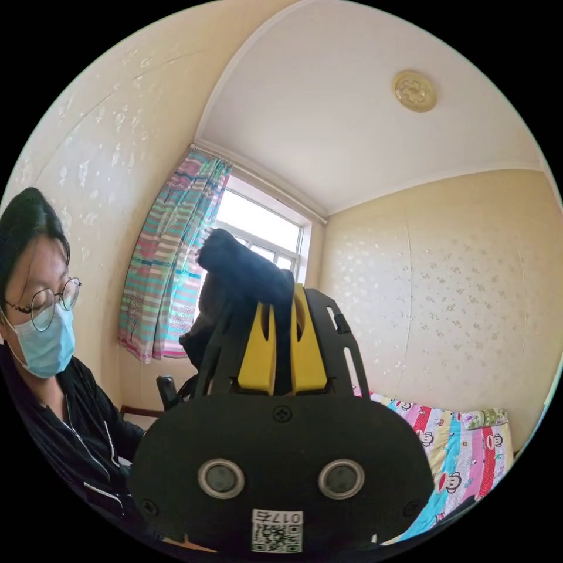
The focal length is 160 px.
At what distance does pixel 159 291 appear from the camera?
3.650 ft

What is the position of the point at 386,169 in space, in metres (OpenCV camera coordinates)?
(1.389, -1.530, 1.552)

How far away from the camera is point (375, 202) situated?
206.6 cm

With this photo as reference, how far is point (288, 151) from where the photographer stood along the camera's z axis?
1.635 meters

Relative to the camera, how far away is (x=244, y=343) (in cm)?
7.4

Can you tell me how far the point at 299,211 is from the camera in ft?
8.070

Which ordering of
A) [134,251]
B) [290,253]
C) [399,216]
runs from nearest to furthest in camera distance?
[134,251] → [399,216] → [290,253]

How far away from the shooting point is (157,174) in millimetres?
1002

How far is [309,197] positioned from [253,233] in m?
1.178

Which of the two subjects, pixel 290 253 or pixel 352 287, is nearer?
pixel 352 287

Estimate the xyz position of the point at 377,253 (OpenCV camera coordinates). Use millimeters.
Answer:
(1292, -448, 1919)

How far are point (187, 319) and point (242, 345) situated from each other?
1574 mm

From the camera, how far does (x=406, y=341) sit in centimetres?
140.9

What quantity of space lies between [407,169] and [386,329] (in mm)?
2053

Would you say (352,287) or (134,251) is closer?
(134,251)

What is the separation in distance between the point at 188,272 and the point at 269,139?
5.771 feet

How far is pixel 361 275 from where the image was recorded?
6.765 ft

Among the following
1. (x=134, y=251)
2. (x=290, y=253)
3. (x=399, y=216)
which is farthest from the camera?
(x=290, y=253)

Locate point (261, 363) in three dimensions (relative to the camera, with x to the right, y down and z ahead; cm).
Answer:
(-0.8, 3.3, 6.6)

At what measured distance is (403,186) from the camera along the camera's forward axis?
5.569ft

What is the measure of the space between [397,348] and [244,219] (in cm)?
250.1

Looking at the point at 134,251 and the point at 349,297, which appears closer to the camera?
the point at 134,251

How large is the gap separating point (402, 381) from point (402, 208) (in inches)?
84.10
